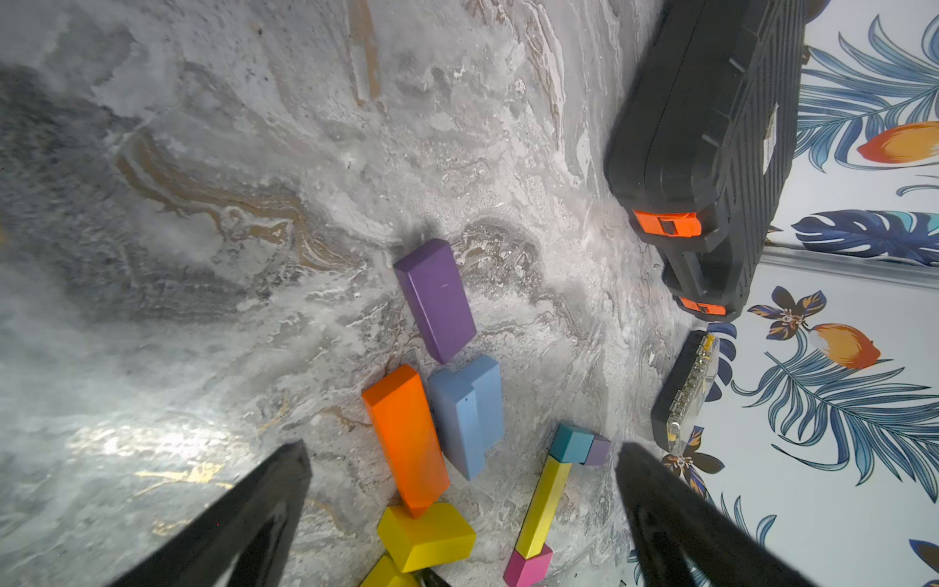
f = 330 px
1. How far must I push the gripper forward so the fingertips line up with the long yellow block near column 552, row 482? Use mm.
137 mm
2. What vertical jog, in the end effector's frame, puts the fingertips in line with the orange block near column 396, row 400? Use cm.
down by 4.0 cm
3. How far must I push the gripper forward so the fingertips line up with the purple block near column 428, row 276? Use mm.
86 mm
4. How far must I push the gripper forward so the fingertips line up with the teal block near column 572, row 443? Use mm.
157 mm
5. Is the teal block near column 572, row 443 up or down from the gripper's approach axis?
down
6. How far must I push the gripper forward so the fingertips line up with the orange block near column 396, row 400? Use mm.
62 mm
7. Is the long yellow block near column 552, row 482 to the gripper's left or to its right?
right
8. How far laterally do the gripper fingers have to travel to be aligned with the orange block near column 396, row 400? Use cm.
left by 3.4 cm
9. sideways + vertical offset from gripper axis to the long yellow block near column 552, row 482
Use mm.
right by 88 mm / down by 219 mm
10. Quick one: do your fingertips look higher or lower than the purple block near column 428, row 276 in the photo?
lower
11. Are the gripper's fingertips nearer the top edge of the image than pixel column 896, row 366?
no
